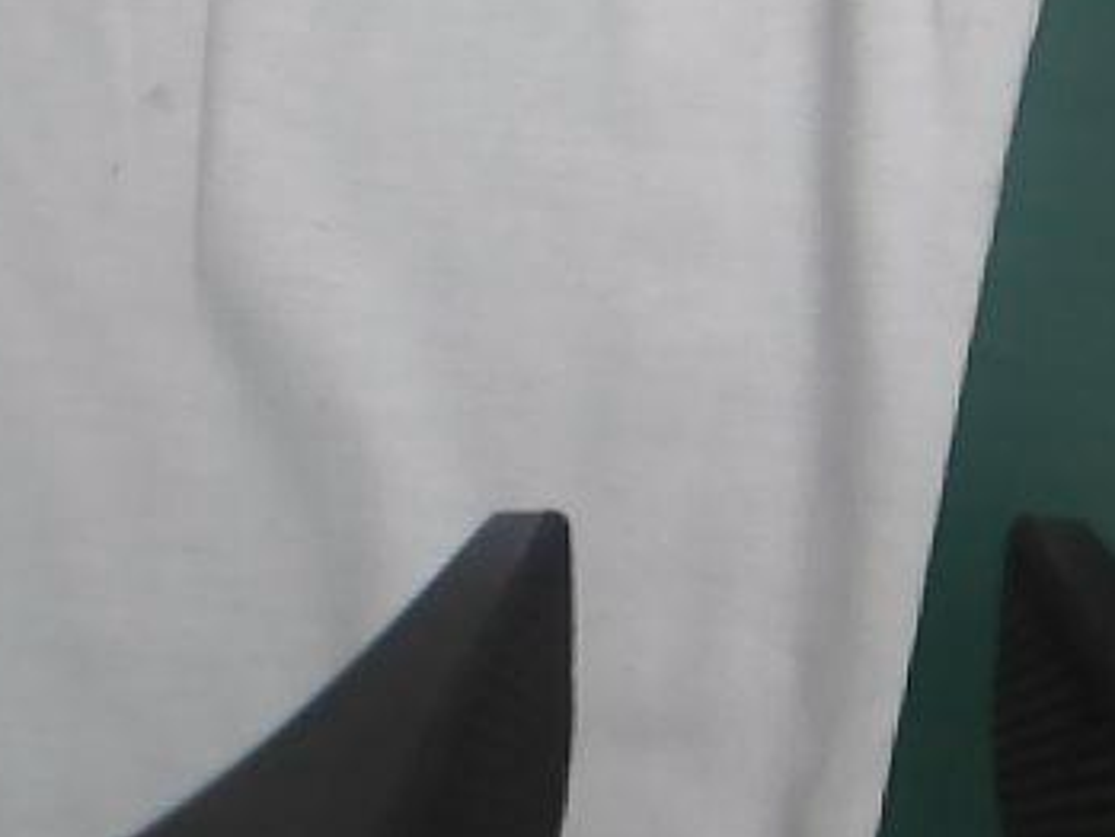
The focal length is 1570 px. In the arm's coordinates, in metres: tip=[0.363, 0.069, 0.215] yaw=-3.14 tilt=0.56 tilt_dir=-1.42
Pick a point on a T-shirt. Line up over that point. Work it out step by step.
T-shirt: pixel (391, 1)
Spot straight below the gripper: (842, 574)
Gap right in the image: about -0.079 m
Gap up in the image: about 0.095 m
Image right, in the arm's axes = (cos(yaw), sin(yaw)) = (cos(-3.14), sin(-3.14)) = (-1.000, -0.002)
Image up, in the arm's axes = (-sin(yaw), cos(yaw)) = (0.002, -1.000)
Move = gap right * image right + gap up * image up = -0.079 * (-1.000, -0.002) + 0.095 * (0.002, -1.000) = (0.079, -0.095) m
New position = tip + move = (0.363, 0.069) + (0.079, -0.095) = (0.442, -0.026) m
Length of the move = sqrt(0.079^2 + (-0.095)^2) = 0.124 m
Lined up before the move (within 0.02 m)? 0.124 >= 0.02, so no
